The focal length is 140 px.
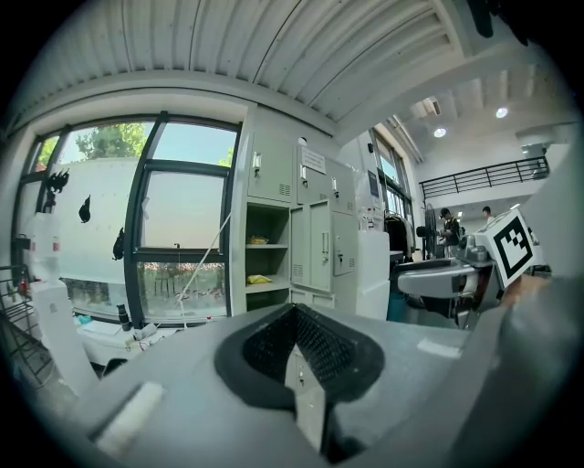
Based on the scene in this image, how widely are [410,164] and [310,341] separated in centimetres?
684.1

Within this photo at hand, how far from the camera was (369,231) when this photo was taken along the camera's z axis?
1.091m

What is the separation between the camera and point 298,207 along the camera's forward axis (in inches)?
28.60

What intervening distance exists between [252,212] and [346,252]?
78.3 cm

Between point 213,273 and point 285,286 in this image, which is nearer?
point 285,286

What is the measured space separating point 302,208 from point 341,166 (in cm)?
65.3

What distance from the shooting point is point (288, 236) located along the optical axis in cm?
76.8

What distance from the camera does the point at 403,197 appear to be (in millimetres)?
3927

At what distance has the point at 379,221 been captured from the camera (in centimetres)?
212.3

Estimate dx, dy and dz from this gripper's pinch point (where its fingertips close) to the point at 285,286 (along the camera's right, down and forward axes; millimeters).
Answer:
(-53, 230, 616)

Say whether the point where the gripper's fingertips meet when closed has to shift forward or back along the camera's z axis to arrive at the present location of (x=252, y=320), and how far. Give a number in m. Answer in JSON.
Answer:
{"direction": "back", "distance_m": 0.033}

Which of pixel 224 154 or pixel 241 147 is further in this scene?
pixel 224 154

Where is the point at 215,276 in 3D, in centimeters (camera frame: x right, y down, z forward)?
(-79.4, 42.7, 126.9)

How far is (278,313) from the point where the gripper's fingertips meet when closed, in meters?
0.025

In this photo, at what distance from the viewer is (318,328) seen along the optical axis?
7.6 centimetres

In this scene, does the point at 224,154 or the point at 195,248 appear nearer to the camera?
the point at 195,248

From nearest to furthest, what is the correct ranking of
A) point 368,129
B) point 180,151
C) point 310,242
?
point 310,242 → point 180,151 → point 368,129

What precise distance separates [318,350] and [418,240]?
17.742ft

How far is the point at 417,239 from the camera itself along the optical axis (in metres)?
3.644

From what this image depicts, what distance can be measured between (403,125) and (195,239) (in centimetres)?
630.0

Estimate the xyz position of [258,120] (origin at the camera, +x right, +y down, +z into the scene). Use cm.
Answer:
(-36.5, -120.5, 117.8)

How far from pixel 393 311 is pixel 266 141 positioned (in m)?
1.901

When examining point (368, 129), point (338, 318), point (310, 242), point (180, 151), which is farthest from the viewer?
point (368, 129)

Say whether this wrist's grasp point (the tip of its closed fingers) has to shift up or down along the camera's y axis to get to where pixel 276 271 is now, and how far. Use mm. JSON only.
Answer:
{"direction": "down", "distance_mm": 201}

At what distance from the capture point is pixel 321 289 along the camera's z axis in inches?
23.52

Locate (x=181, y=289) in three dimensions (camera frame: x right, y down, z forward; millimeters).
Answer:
(-1056, 513, 1035)

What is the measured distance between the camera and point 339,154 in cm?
176.8
